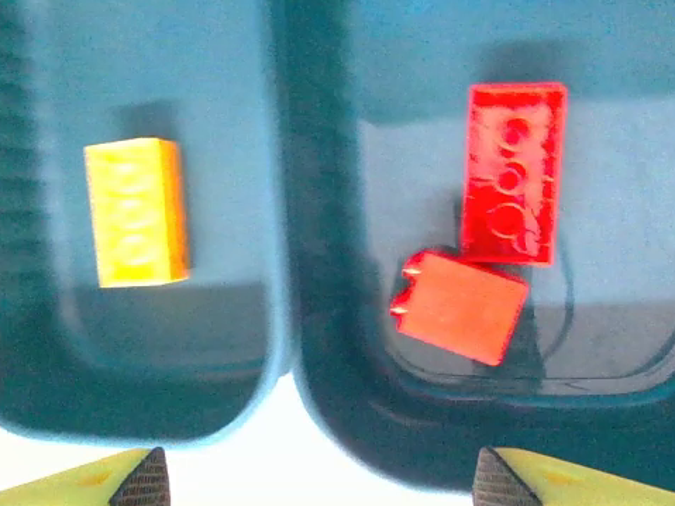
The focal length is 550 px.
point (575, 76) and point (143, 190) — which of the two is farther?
point (143, 190)

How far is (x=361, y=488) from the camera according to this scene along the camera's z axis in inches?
9.94

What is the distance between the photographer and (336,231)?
22.4 cm

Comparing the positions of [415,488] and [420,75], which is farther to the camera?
[420,75]

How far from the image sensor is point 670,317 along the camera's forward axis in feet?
0.698

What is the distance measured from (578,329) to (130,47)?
0.235 metres

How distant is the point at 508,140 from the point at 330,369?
10.6cm

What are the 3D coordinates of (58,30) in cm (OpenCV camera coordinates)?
(-13.8, -11.0, 26.8)

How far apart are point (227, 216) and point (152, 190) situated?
0.035 meters

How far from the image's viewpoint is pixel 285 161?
0.182 metres

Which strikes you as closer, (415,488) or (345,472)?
(415,488)

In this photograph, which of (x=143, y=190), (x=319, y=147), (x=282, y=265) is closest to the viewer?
(x=282, y=265)

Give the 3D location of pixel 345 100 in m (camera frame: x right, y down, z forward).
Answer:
(0.003, -0.063, 0.231)

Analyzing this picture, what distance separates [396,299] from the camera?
0.710 ft

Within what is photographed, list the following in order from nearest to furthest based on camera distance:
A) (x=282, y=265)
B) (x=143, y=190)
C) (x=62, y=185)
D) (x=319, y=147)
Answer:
1. (x=282, y=265)
2. (x=319, y=147)
3. (x=143, y=190)
4. (x=62, y=185)

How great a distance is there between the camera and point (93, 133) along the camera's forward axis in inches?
10.56

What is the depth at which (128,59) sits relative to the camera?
0.854 ft

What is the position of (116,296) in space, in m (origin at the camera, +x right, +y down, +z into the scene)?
(-0.111, 0.022, 0.271)

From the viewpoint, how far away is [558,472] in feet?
0.259

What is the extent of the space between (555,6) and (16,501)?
0.229 meters

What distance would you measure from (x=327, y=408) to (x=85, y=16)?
0.718 feet

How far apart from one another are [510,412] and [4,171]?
0.255 m

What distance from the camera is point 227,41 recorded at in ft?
0.810
